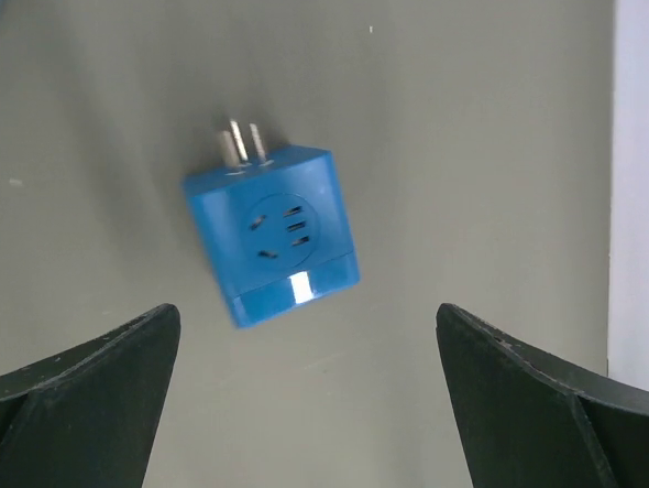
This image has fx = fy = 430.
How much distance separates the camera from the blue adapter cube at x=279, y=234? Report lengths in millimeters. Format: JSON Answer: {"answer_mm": 171}
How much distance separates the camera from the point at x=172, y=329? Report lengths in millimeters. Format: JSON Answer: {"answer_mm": 141}
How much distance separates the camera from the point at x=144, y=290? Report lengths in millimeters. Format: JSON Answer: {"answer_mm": 217}
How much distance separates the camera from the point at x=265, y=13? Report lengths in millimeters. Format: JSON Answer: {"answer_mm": 207}
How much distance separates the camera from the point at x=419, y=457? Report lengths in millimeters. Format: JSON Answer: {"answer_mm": 317}
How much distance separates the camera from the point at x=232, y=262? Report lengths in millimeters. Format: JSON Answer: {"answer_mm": 168}
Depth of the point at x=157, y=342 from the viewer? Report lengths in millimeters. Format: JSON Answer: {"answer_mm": 126}
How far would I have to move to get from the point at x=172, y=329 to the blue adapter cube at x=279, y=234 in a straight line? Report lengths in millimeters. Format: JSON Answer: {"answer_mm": 55}
